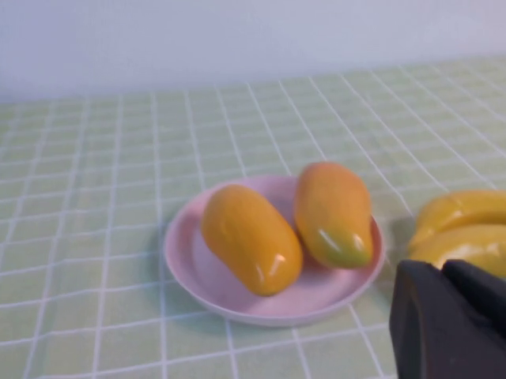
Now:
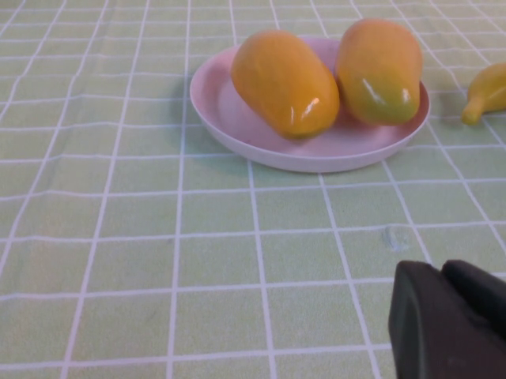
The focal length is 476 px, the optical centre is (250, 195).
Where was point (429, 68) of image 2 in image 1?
[380, 191]
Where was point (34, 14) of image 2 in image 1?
[11, 168]
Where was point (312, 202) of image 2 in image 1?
[289, 359]
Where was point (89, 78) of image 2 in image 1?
[69, 238]
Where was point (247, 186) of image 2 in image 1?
[227, 348]
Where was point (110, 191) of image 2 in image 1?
[98, 369]
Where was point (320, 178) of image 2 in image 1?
[294, 331]
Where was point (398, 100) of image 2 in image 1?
[352, 247]
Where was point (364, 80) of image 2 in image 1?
[321, 233]
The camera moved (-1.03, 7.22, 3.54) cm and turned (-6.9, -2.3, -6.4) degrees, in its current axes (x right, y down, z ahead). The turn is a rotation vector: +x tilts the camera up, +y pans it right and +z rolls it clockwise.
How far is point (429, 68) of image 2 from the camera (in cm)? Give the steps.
Match in image 1: (380, 191)
Lens distortion: small
Without the rotation = (380, 191) rotated by (6.9, 2.3, 6.4) degrees = (405, 149)
Shift in y = 149 − 68 = 81 px
Pixels from centre = 149 − 195 = -46 px
Depth = (focal length × move down − pixels from centre × move ahead) ÷ shift = (476 × 7.22 − (-46) × 3.54) ÷ 81 = (3436.72 − (-162.84)) ÷ 81 = 3599.56 ÷ 81 = 44.4 cm
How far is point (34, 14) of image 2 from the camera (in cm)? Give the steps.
Match in image 1: (11, 168)
Lens distortion: small
Without the rotation = (11, 168) rotated by (6.9, 2.3, 6.4) degrees = (38, 85)
Shift in y = 85 − 14 = 71 px
Pixels from centre = 85 − 195 = -110 px
Depth = (focal length × move down − pixels from centre × move ahead) ÷ shift = (476 × 7.22 − (-110) × 3.54) ÷ 71 = (3436.72 − (-389.4)) ÷ 71 = 3826.12 ÷ 71 = 53.9 cm
